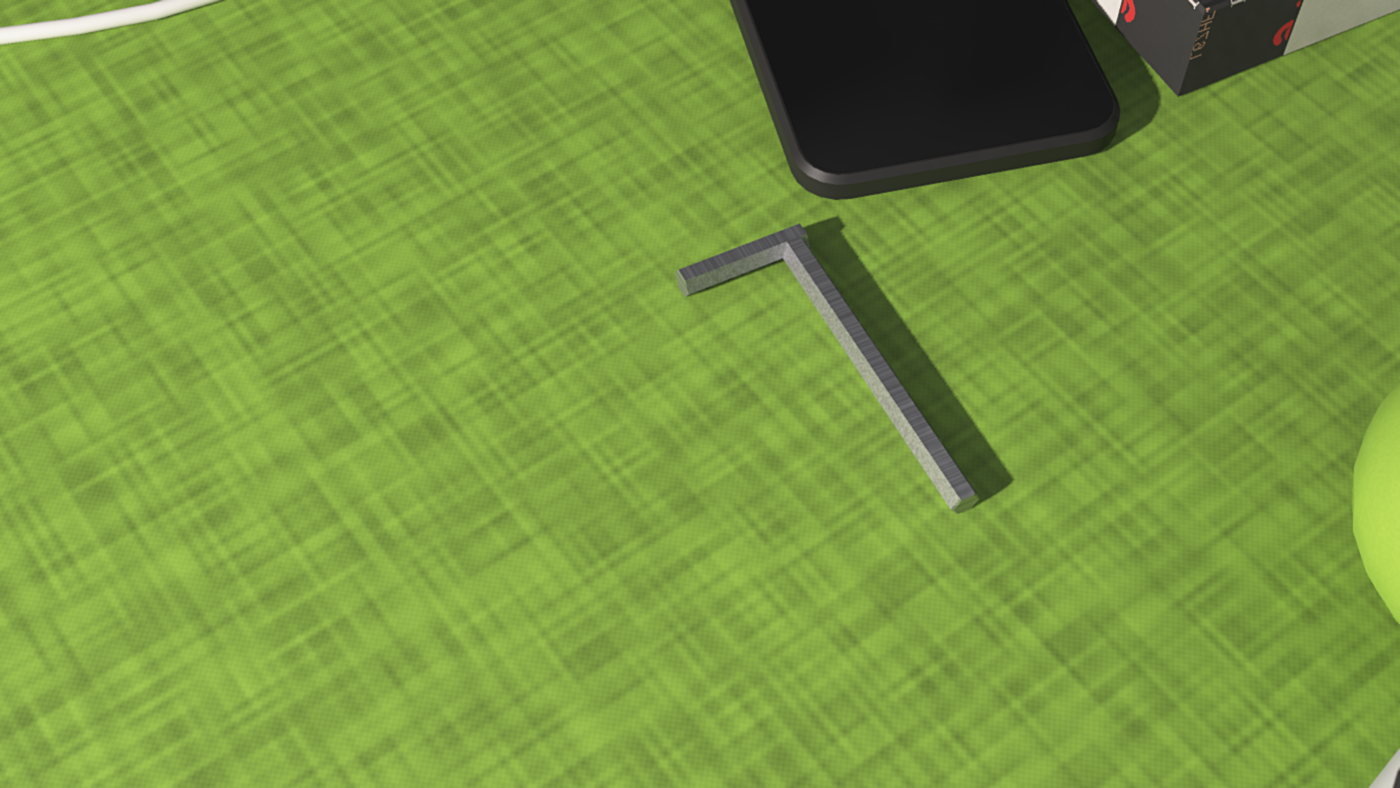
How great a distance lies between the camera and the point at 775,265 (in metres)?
0.39

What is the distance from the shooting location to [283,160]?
0.41 m

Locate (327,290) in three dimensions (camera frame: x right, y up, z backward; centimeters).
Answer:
(-7.9, 2.2, -38.5)

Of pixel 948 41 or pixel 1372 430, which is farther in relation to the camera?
pixel 948 41

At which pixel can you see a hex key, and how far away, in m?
(851, 342), 0.372 m

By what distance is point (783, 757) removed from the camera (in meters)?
0.33

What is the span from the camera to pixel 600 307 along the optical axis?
383 mm

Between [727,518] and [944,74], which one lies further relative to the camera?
[944,74]

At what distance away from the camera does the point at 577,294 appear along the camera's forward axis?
1.264 ft

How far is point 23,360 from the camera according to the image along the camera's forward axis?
37.4 cm

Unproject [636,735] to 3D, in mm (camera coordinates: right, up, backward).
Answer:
(-11, -62, -328)

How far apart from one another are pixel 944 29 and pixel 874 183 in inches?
1.90

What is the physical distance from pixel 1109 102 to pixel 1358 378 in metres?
0.08

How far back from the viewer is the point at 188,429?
0.36 m

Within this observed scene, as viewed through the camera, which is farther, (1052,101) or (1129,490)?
(1052,101)

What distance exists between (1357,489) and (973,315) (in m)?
0.09

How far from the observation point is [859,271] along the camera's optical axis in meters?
0.39

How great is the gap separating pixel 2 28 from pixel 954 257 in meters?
0.23
